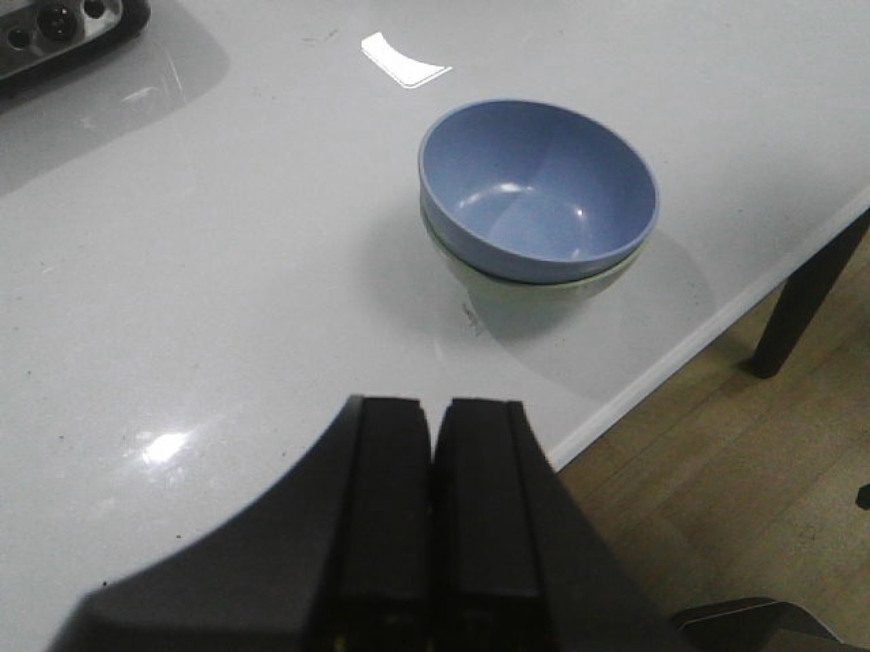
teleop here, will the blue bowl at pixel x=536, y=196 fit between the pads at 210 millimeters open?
yes
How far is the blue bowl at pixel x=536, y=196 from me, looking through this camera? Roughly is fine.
That's 17 inches.
